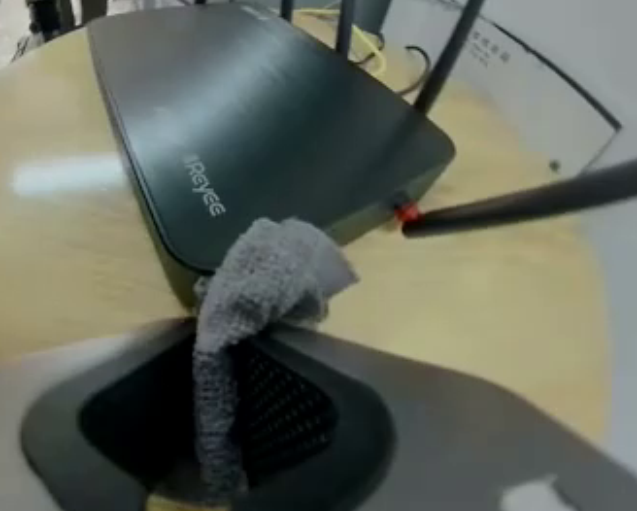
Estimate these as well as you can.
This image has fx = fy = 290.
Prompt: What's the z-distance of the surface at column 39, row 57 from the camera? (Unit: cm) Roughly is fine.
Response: 15 centimetres

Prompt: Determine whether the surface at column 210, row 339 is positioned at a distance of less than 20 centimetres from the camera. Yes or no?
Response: yes

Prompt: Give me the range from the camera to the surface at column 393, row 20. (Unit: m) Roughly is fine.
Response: 0.44 metres

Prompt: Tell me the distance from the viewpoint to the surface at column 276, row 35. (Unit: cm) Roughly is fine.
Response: 19 centimetres

